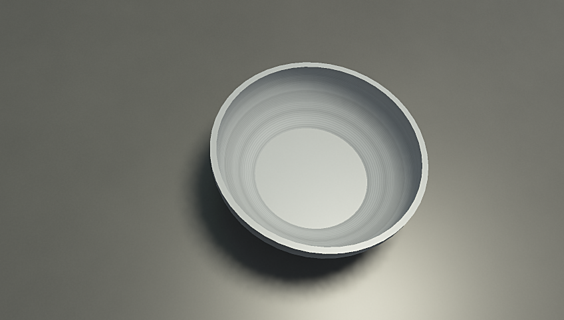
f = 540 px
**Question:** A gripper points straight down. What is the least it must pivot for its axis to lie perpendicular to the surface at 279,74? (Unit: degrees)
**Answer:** 85°.

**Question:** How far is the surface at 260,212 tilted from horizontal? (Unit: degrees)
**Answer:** 34°.

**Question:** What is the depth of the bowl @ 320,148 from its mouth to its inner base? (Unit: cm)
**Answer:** 3 centimetres.

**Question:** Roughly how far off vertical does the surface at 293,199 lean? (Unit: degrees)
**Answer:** 90°.

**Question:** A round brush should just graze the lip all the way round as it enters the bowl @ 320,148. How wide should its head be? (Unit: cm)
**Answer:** 10 centimetres.

